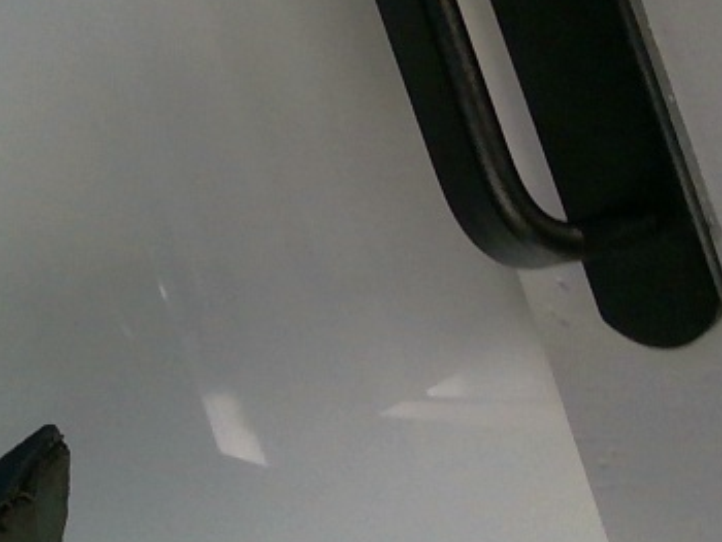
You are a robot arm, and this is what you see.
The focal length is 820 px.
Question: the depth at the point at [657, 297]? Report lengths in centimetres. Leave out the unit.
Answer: 14.9

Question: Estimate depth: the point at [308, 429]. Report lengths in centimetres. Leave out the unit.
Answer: 28.8

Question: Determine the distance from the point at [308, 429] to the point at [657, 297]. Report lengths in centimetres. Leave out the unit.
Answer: 16.4

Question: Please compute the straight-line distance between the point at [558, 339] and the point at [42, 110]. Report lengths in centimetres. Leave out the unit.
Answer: 17.8

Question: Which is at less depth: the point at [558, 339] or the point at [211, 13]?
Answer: point at [558, 339]

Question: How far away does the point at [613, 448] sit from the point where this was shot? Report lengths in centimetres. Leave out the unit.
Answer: 17.4

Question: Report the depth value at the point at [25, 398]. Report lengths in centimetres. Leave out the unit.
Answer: 24.8

